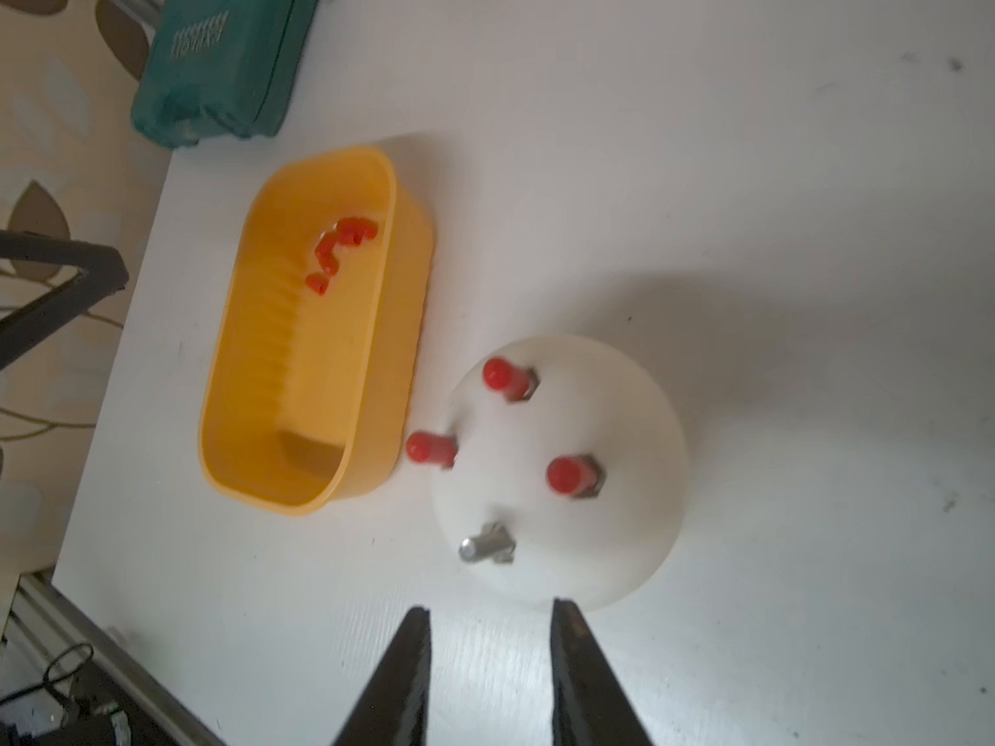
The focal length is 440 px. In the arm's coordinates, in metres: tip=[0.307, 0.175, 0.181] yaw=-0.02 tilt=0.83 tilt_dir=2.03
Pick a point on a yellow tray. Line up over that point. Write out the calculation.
Yellow tray: at (310, 384)
Going straight down, the gripper lands at: (575, 583)
Gap right in the picture ~ -0.262 m
Gap up in the picture ~ 0.121 m
Picture right, in the arm's axes = (cos(yaw), sin(yaw)) = (cos(-0.02), sin(-0.02)) = (1.000, -0.020)
Picture up, in the arm's axes = (-sin(yaw), cos(yaw)) = (0.020, 1.000)
Move = gap right * picture right + gap up * picture up = -0.262 * (1.000, -0.020) + 0.121 * (0.020, 1.000) = (-0.260, 0.126) m
Goal = tip + move = (0.307, 0.175) + (-0.260, 0.126) = (0.047, 0.301) m
Length of the move = sqrt((-0.260)**2 + 0.126**2) = 0.289 m
Lined up already (within 0.02 m)? 0.289 >= 0.02, so no
